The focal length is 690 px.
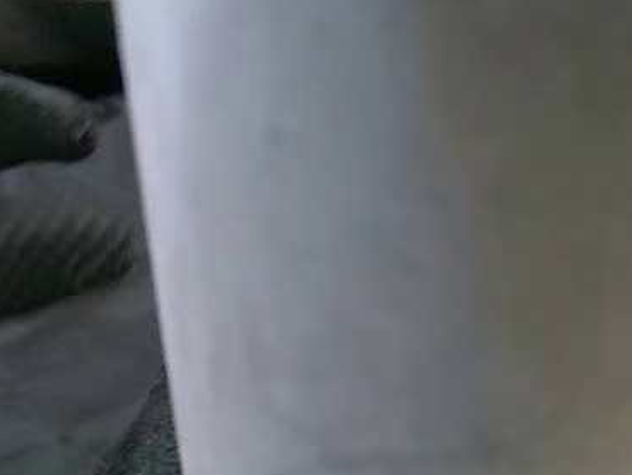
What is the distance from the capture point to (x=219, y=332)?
58 mm

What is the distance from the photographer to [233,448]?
0.060 meters

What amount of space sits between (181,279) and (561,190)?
0.032 metres

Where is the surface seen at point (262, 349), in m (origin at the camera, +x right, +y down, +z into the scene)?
(-0.004, 0.009, 0.055)

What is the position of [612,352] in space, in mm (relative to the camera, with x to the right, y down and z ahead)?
(21, 8, 49)

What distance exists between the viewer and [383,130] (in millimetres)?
46

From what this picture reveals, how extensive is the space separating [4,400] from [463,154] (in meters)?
0.252

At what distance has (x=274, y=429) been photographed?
57 mm

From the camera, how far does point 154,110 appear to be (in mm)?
56

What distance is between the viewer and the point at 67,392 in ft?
0.859

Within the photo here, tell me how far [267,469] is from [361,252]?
0.073 feet

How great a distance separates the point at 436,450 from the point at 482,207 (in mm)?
20

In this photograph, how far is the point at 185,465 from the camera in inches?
2.59

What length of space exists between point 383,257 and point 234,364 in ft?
0.057

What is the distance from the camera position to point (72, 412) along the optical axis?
25.3 cm

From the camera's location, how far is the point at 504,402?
0.167ft

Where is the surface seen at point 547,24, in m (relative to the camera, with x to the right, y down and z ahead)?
(0.014, -0.013, 0.042)
